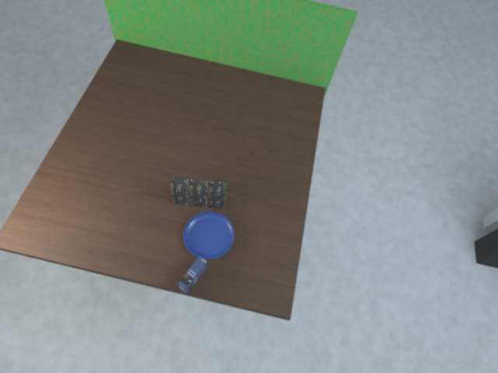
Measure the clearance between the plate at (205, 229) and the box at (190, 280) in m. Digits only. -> 0.008
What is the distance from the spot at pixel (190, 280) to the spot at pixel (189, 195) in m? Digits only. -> 0.268
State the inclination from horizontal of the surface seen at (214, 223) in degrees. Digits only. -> 1
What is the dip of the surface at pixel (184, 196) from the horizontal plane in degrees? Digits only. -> 90
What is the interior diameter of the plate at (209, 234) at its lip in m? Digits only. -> 0.157
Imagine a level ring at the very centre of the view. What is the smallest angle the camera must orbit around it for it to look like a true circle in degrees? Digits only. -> 30
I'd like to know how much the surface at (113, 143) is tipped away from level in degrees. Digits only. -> 0
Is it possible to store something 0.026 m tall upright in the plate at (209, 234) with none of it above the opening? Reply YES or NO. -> NO
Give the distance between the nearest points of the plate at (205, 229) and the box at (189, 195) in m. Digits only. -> 0.023
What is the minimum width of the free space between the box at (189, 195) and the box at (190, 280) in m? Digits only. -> 0.189
